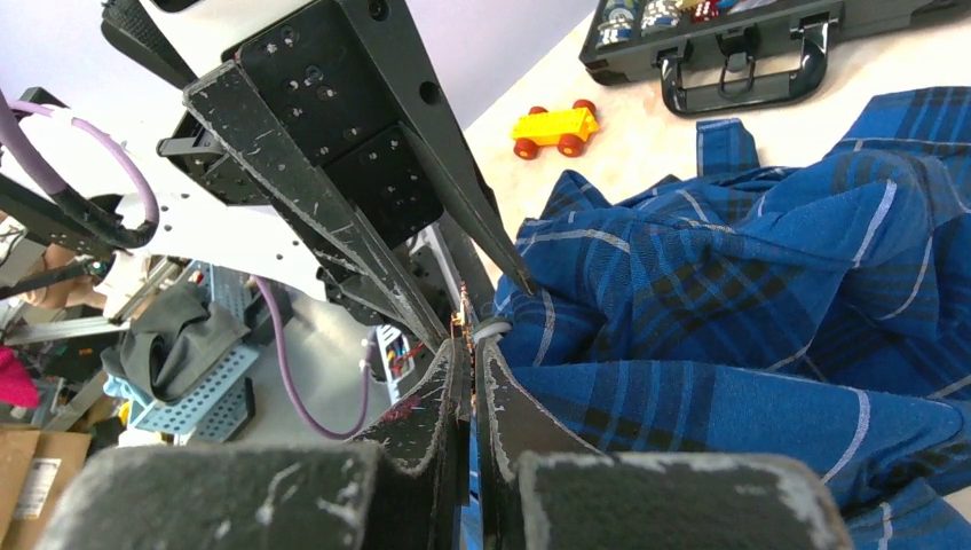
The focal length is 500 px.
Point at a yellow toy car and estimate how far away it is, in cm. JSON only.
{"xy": [561, 128], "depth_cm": 55.1}
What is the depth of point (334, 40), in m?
0.176
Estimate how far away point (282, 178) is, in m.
0.170
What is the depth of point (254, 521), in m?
0.031
